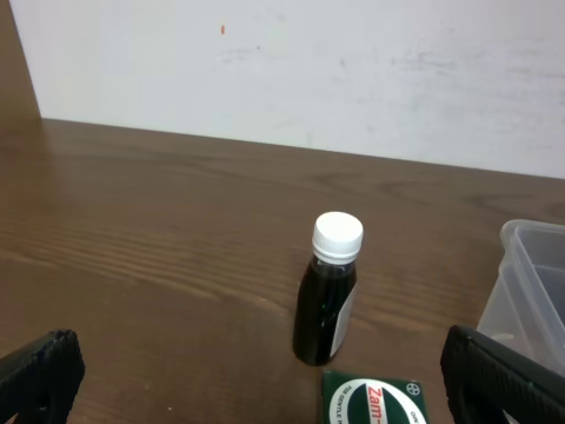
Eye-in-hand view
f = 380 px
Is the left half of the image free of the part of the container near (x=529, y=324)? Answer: yes
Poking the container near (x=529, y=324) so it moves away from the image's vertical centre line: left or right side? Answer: left
